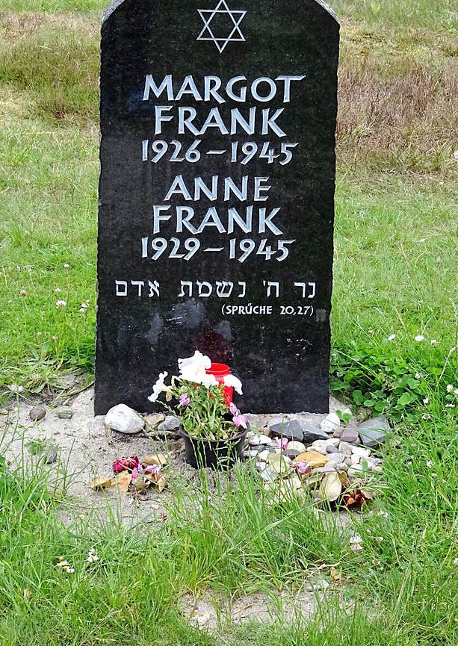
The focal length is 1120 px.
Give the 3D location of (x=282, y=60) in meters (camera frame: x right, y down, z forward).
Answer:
(0.22, -1.07, 4.59)

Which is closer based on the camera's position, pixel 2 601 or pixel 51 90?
pixel 2 601

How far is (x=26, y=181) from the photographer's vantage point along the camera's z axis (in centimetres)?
756

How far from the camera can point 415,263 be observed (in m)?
6.54

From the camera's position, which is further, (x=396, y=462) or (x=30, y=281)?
(x=30, y=281)

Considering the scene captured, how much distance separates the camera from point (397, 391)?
4959mm

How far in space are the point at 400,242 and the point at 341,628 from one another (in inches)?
149

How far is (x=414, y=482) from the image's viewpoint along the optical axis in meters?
4.14

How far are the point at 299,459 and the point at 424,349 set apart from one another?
3.30ft

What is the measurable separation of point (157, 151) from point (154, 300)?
630 millimetres

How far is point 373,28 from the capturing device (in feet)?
36.8

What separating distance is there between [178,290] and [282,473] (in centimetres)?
104

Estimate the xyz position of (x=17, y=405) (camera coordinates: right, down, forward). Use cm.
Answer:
(-91, 35, 482)

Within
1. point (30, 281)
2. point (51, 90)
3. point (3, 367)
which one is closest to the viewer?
point (3, 367)

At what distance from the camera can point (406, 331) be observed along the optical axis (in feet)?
18.0

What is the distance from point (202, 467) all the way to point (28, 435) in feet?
2.62

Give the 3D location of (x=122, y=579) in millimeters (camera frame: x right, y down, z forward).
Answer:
(-346, 834, 3612)

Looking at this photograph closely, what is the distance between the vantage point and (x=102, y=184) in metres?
4.66

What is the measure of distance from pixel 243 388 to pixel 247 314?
13.6 inches

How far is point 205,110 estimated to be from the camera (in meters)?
4.61

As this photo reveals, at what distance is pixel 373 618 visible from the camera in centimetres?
350

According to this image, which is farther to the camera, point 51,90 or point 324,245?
point 51,90

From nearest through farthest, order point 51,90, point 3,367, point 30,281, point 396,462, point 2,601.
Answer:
1. point 2,601
2. point 396,462
3. point 3,367
4. point 30,281
5. point 51,90
